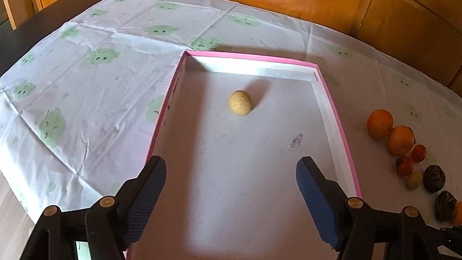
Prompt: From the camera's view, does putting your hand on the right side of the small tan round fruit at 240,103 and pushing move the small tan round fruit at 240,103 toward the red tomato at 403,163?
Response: No.

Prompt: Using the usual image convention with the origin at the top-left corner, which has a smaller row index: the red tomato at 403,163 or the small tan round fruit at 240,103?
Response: The small tan round fruit.

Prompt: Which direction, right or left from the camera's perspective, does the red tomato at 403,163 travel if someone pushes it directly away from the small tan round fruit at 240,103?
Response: Right.

